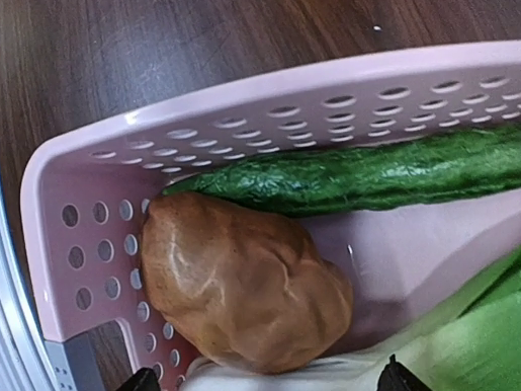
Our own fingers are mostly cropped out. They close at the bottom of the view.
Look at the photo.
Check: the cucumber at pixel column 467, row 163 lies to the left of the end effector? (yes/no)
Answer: no
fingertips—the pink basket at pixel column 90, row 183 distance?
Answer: 0.090 m
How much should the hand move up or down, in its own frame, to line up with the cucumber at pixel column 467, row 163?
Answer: up: 0.056 m
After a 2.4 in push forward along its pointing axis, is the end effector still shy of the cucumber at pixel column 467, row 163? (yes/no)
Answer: no
